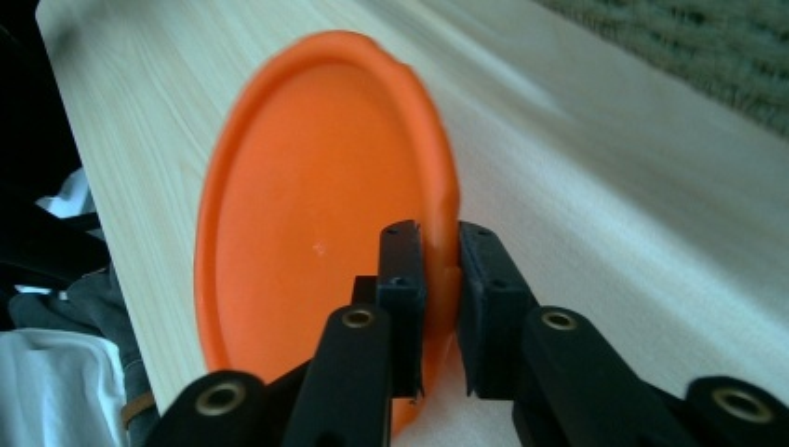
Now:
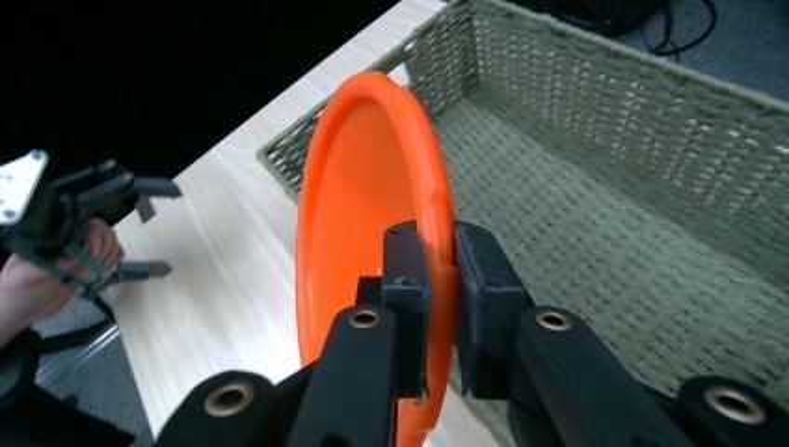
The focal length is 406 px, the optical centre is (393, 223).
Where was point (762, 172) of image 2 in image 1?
out of view
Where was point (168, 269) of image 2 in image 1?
out of view
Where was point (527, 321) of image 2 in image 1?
on the gripper
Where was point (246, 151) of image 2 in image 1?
out of view
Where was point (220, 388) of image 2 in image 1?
on the gripper
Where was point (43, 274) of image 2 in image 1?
out of view
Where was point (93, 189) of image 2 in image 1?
out of view
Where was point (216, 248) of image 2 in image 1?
out of view
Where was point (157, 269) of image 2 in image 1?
out of view
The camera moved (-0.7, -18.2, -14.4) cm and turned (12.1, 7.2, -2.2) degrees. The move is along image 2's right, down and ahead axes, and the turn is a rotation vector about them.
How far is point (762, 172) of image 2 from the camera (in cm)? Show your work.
Match in image 1: out of view, so can't triangulate
Estimated depth ≈ 27.7 cm
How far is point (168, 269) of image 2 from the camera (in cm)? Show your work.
Match in image 1: out of view, so can't triangulate
Estimated depth ≈ 37.1 cm
